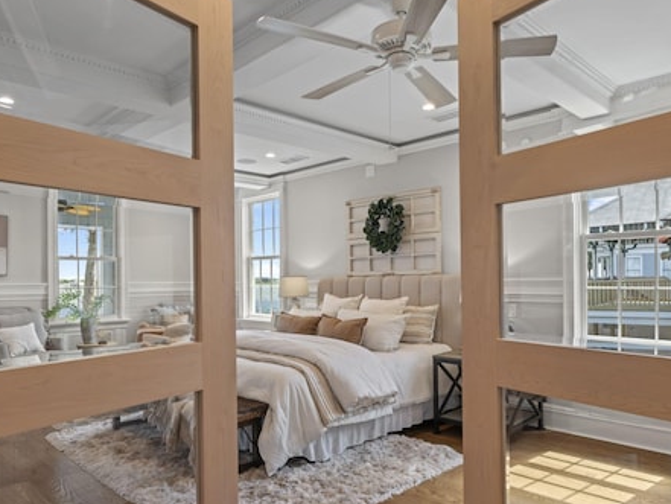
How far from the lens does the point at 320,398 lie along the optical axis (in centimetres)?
334

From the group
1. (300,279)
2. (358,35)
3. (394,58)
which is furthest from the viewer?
(300,279)

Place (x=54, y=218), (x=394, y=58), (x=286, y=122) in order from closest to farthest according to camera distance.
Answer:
(x=54, y=218) < (x=394, y=58) < (x=286, y=122)

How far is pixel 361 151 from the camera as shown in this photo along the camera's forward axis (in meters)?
5.35

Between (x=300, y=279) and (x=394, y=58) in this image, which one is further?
(x=300, y=279)

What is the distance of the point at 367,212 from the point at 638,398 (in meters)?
5.16

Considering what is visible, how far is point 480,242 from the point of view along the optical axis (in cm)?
117

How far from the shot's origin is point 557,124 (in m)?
1.07

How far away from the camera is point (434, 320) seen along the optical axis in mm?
4927

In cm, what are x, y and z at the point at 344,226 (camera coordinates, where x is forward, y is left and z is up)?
(627, -12, 31)

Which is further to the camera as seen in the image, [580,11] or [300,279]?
[300,279]

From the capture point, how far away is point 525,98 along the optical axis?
3.53ft

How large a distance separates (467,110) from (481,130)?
71mm

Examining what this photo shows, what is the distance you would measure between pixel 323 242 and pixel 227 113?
5271 mm

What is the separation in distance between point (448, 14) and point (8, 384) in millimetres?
2804

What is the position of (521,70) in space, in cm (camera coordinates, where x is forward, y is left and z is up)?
(125, -46, 44)

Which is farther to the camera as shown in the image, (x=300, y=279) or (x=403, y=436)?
(x=300, y=279)

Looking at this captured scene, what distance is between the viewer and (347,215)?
622 cm

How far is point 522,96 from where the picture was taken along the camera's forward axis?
3.40ft

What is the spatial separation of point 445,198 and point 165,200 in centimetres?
444

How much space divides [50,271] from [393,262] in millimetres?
4889

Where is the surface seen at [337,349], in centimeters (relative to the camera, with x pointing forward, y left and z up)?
(384, -1, -76)

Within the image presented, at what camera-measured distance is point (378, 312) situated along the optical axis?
5154 mm
